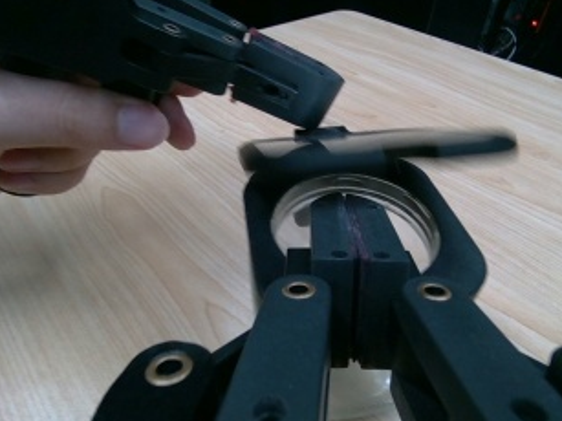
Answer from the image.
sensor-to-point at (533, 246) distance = 23.4 cm
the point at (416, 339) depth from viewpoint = 6.2 cm
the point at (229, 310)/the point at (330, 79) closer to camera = The point at (330, 79)
